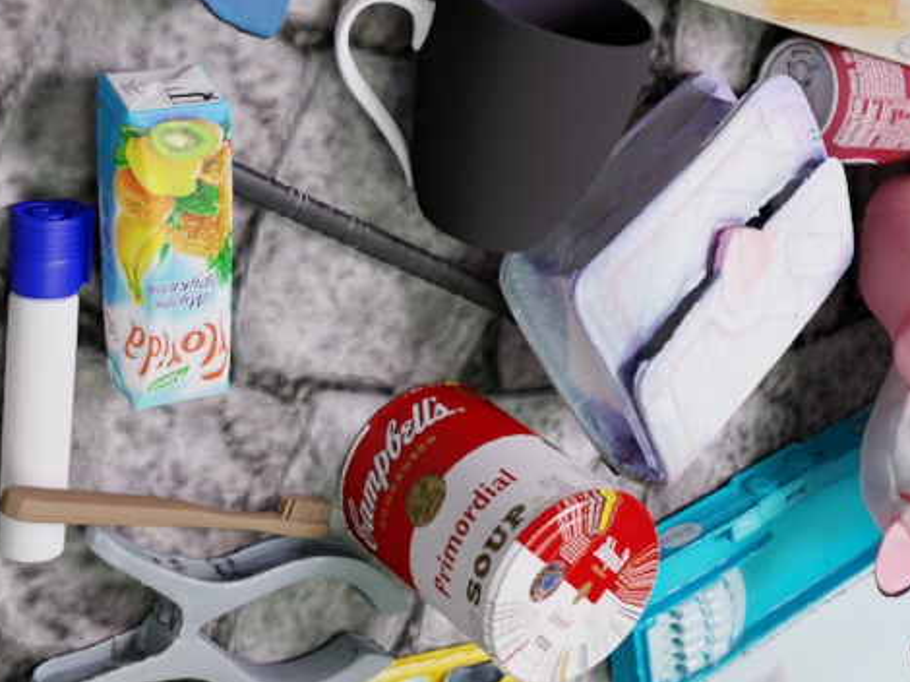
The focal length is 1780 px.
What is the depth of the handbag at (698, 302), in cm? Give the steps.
Edges: (821, 132), (560, 398)
Real size ≈ 16.4 cm
Size in pixels = √((821 − 560)² + (398 − 132)²) = 373 px
Distance from the camera = focal length × real size ÷ size in pixels = 1780 × 16.4 ÷ 373 = 78.3 cm
